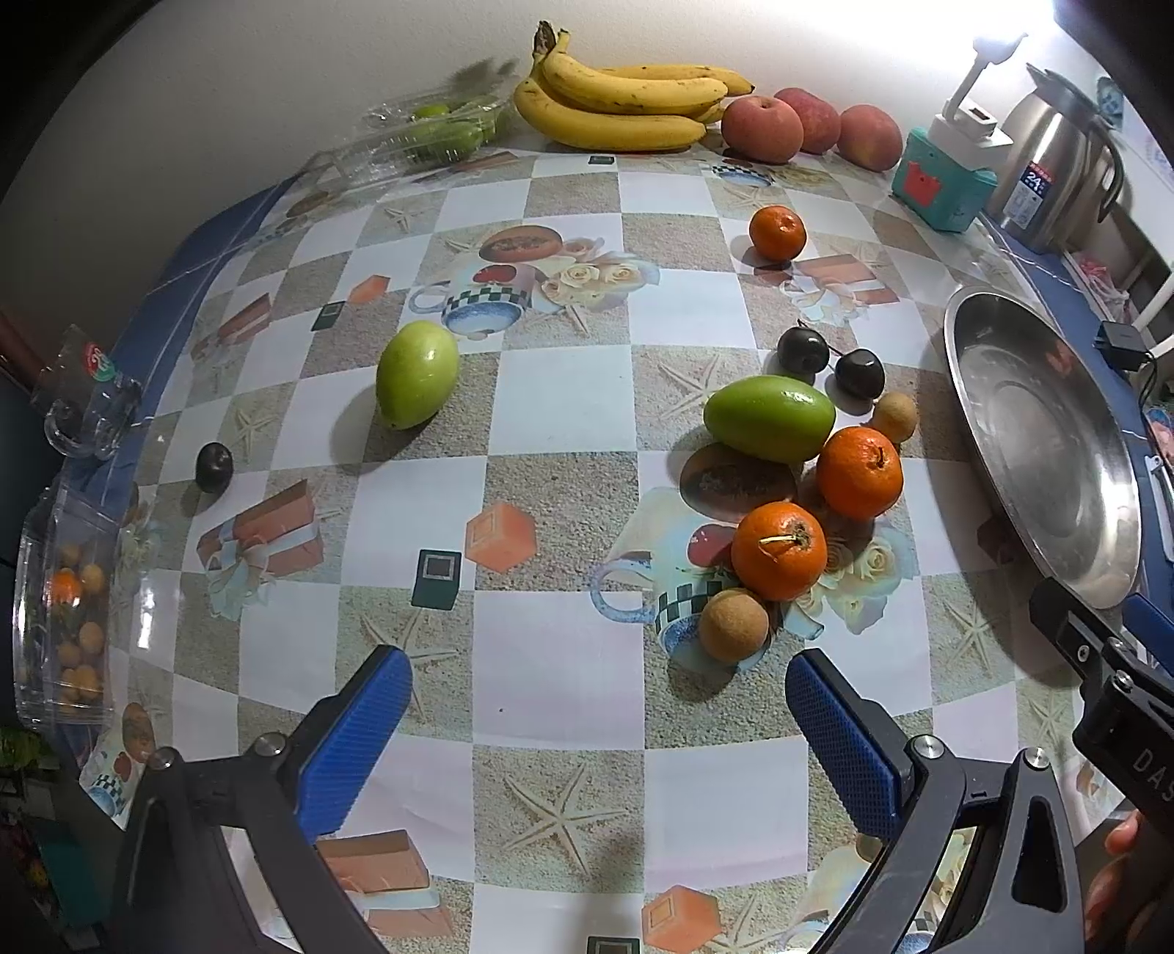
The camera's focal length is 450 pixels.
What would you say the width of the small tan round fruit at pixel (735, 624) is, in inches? 1.0
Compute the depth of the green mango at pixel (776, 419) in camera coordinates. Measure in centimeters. 16.7
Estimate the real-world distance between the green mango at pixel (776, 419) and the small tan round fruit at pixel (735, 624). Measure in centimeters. 8.2
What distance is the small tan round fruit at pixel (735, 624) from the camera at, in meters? 0.148
